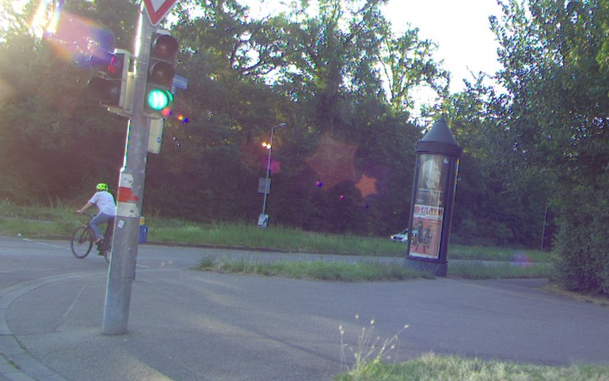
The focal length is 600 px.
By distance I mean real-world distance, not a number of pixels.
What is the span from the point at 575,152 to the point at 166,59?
12264 millimetres

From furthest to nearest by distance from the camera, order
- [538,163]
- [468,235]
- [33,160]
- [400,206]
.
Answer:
[468,235] > [400,206] > [33,160] > [538,163]

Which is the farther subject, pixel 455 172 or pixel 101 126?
pixel 101 126

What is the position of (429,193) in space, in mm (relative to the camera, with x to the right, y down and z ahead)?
(4268, 91, 20176)

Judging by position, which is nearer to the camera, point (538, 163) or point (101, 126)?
point (538, 163)

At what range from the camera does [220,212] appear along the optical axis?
44689mm

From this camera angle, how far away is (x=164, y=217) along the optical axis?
41515mm

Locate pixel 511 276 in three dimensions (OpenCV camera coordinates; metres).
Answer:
(8.56, 3.40, 23.81)

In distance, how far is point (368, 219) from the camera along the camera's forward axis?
5771 centimetres

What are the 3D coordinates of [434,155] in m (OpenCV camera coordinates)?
(4.42, -1.15, 20.17)

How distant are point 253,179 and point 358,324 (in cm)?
4002

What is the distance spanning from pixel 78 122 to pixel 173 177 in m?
7.92

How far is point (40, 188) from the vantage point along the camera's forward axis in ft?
132

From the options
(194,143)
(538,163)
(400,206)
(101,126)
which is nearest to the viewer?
(538,163)

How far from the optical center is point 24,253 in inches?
575

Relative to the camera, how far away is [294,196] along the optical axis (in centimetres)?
4985

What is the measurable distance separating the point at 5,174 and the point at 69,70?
9.05m

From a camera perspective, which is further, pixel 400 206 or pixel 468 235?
pixel 468 235

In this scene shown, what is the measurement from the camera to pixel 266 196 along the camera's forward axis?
42878 mm

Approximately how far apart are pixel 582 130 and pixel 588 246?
3.56 m

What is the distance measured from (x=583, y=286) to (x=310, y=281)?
8.25 meters

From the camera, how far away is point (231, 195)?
45051mm

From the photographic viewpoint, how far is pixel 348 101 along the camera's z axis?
49.4 meters
